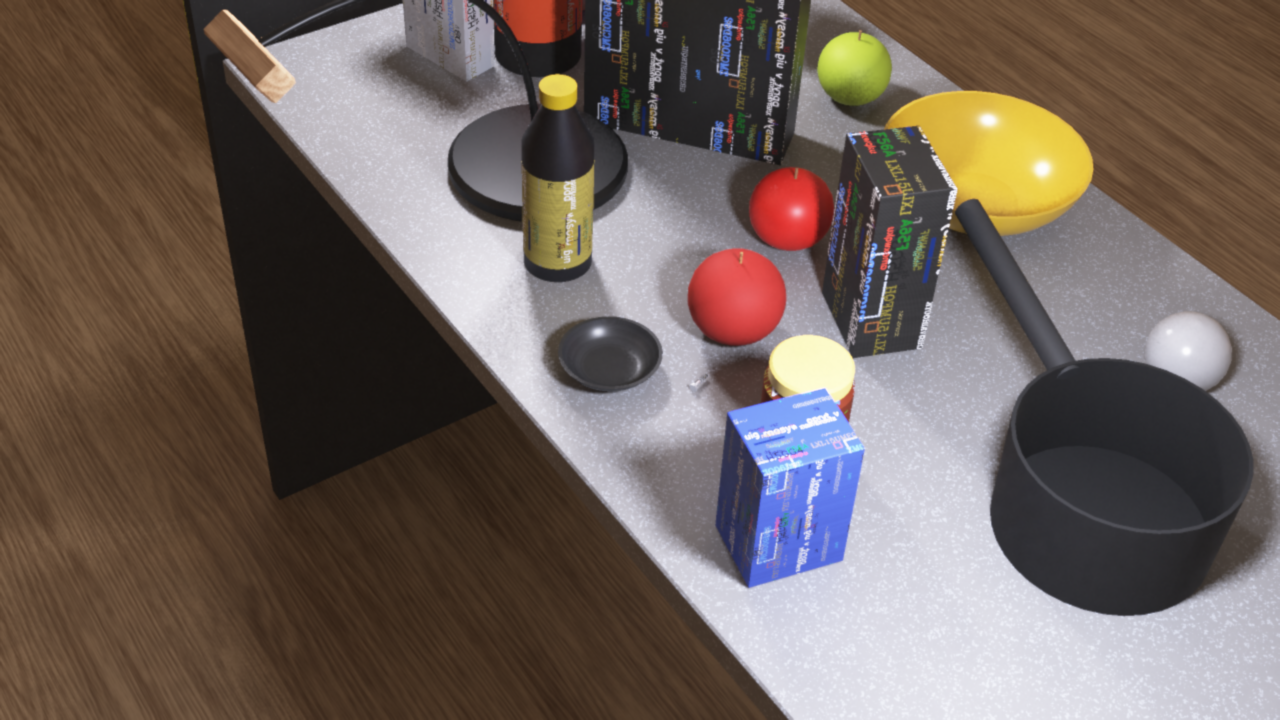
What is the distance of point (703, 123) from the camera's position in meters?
1.523

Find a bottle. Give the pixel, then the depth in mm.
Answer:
(557, 185), 1326 mm

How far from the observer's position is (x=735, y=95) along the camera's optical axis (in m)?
1.491

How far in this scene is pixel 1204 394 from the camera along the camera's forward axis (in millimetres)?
1195

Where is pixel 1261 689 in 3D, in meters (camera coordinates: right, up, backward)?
(0.429, -0.227, -1.124)

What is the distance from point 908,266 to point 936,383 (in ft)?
0.351

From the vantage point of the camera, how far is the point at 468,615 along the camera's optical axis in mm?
2005

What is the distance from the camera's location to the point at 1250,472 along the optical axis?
44.90 inches

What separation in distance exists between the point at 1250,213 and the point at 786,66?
4.783 ft

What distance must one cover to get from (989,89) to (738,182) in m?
1.479

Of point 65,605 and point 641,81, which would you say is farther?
point 65,605

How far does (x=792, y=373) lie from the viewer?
118.5 centimetres

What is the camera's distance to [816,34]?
5.552ft

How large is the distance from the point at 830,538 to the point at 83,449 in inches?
52.78

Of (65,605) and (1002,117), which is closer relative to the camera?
(1002,117)

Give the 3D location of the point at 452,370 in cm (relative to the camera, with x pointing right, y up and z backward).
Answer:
(-25.0, -1.4, -216.9)

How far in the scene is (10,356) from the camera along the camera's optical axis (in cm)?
229.7

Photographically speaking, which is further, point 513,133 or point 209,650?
point 209,650
